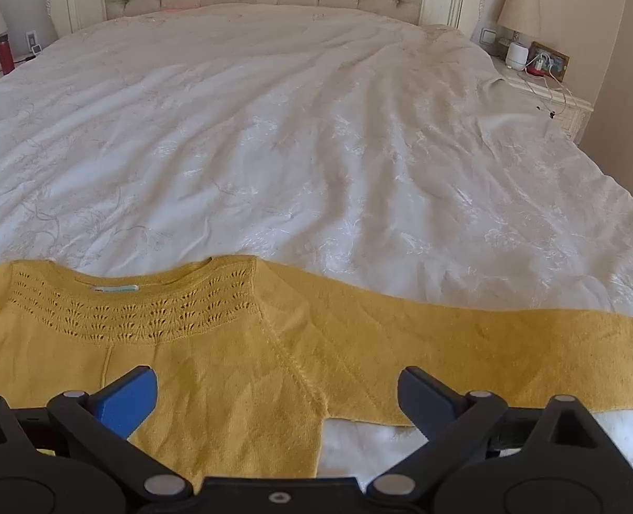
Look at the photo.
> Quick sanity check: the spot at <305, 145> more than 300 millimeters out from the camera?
Yes.
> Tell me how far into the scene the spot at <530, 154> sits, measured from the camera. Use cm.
69.2 centimeters.
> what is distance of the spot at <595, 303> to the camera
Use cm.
34.3 centimeters.
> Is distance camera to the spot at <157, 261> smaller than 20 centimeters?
No.
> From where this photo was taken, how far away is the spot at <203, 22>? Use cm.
106.9 centimeters.
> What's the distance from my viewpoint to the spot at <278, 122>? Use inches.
27.3 inches.
